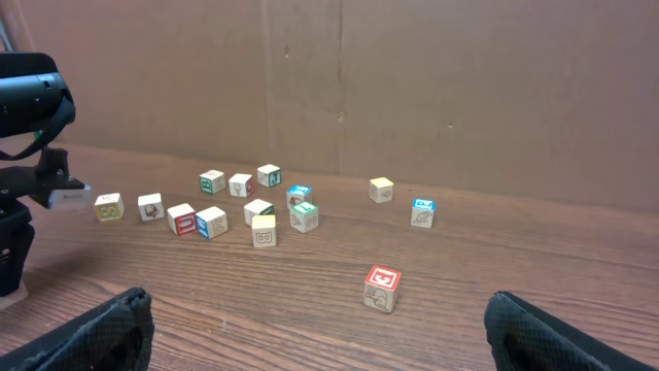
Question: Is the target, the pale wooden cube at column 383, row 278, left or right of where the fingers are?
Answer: right

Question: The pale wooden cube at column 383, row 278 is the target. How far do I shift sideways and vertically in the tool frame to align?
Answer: 0.056 meters to the right, 0.154 meters down

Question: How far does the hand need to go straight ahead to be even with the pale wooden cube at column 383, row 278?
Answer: about 0.194 meters

